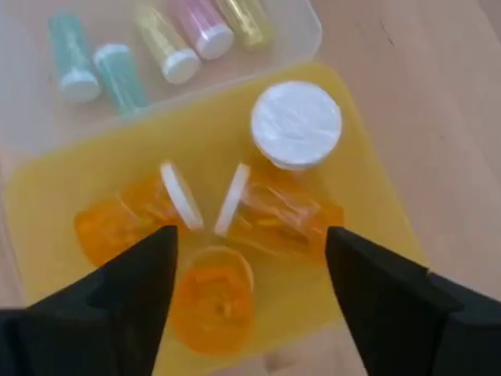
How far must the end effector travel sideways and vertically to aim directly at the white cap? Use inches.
1.1 inches to the right, then 1.0 inches up
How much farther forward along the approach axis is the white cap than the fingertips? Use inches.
3.0 inches
